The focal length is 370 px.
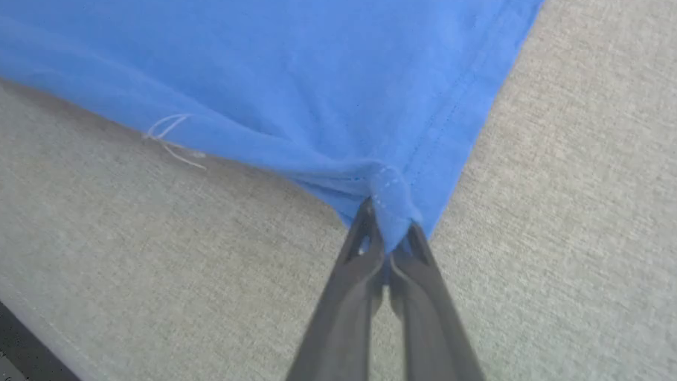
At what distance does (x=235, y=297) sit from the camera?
150mm

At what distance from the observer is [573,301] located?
0.128 meters

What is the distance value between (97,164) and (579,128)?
217 mm

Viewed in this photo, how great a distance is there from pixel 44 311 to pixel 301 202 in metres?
0.122

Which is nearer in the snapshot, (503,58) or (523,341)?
(523,341)

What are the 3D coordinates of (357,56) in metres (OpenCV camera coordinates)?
(0.009, -0.062, 0.168)

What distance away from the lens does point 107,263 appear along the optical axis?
0.167 m

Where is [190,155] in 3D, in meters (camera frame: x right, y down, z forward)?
(-0.066, -0.016, 0.170)

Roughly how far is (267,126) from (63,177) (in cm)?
10.3

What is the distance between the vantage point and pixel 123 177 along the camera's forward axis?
0.174 meters

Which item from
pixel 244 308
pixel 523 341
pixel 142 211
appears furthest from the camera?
pixel 142 211

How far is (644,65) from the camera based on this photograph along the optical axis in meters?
0.157

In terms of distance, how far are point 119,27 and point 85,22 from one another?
2.0 centimetres

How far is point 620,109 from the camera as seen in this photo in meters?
0.150

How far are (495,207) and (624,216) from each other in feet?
0.166

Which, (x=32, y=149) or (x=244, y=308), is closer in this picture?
(x=244, y=308)

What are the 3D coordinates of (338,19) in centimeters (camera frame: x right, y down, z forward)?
(0.0, -8.3, 17.7)

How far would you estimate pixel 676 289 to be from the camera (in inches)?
4.90

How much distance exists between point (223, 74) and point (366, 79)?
0.066 m

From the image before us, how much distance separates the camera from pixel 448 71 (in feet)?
0.520

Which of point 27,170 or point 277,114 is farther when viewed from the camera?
point 27,170

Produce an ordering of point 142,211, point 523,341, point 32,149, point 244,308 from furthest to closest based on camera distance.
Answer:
point 32,149, point 142,211, point 244,308, point 523,341

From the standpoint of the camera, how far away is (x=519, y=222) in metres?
0.139
